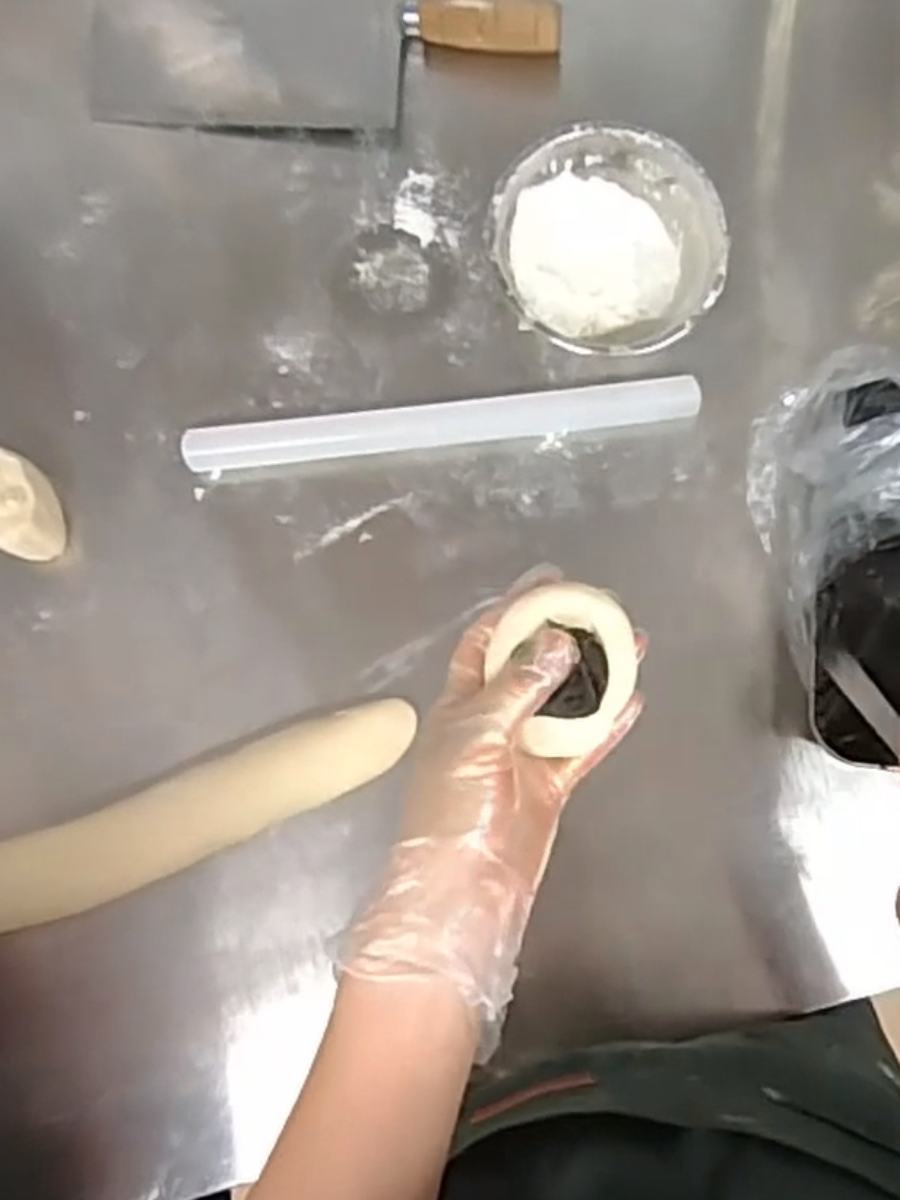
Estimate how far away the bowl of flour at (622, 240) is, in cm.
66.0
